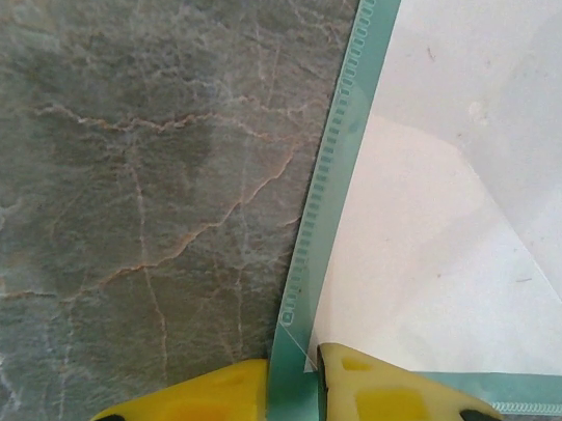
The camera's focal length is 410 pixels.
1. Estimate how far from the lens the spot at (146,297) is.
80 mm
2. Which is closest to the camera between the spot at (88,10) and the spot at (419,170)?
The spot at (88,10)
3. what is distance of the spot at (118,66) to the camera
69 mm
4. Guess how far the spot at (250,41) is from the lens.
75 mm
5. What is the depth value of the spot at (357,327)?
98 mm
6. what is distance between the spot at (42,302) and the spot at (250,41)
61 mm
